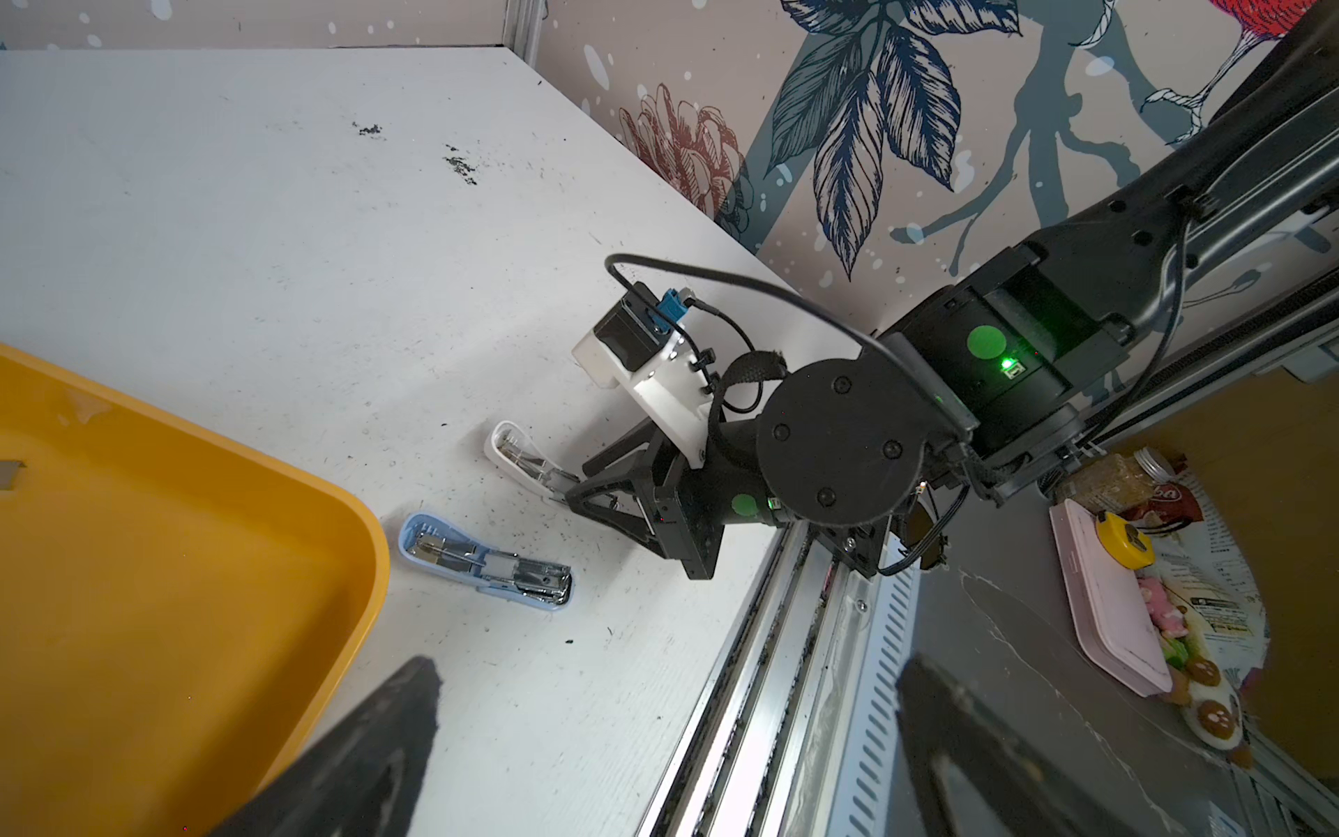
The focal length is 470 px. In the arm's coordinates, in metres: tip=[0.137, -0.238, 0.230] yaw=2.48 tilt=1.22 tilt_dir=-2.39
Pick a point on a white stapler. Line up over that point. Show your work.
White stapler: pixel (519, 456)
Going straight down, the gripper lands at: (497, 787)
Error right in the picture ≈ -0.026 m (as if seen from straight overhead; perspective puts the point's pixel right of the landing spot)
Error up in the picture ≈ 0.180 m
Picture right, in the arm's axes = (cos(yaw), sin(yaw)) = (cos(2.48), sin(2.48)) = (-0.789, 0.614)
Picture up, in the arm's axes = (-sin(yaw), cos(yaw)) = (-0.614, -0.789)
Move = error right · picture right + error up · picture up = -0.026 · (-0.789, 0.614) + 0.180 · (-0.614, -0.789) = (-0.090, -0.158) m
Target = tip + move = (0.137, -0.238) + (-0.090, -0.158) = (0.047, -0.396) m
Distance to move = √((-0.090)² + (-0.158)²) = 0.182 m
Lined up before moving (within 0.02 m)? 0.182 ≥ 0.02, so no
